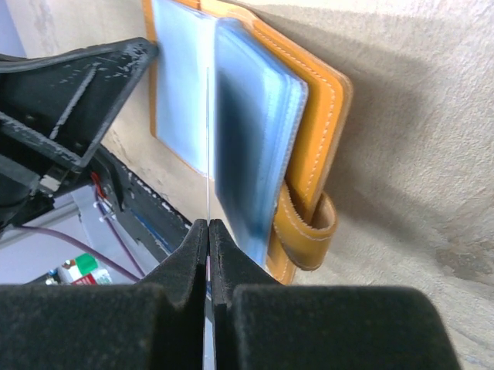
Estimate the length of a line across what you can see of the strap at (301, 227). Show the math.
Physical size ≈ 2.1 cm
Endpoints: (274, 220), (332, 236)
Size in pixels = √((332 - 274)² + (236 - 220)²) = 60 px
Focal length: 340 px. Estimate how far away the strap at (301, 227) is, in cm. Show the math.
Distance from the camera = focal length × physical size / size in pixels = 340 × 2.1 / 60 = 11.9 cm
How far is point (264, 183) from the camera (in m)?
0.12
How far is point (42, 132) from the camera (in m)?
0.20
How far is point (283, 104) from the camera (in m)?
0.10
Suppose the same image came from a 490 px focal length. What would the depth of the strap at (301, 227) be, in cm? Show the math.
Distance from the camera = focal length × physical size / size in pixels = 490 × 2.1 / 60 = 17.1 cm
